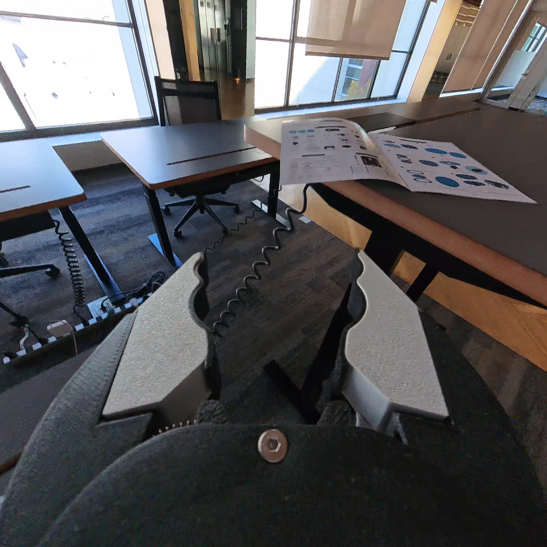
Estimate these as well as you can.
**Question:** Report the depth value at the surface at (233, 227).
**Answer:** approx. 2.25 m

**Question:** More than 1 m between the camera and the surface at (108, 330)? (Y/N)
**Answer:** Y

**Question:** camera to the surface at (445, 328) distance pls
**Answer:** approx. 1.63 m

**Question:** what's the real distance the surface at (445, 328) to the surface at (108, 330)
**Answer:** approx. 2.11 m

**Question:** Could you figure out which of the surface at (265, 10) and the surface at (457, 21) is farther away?
**Answer:** the surface at (457, 21)

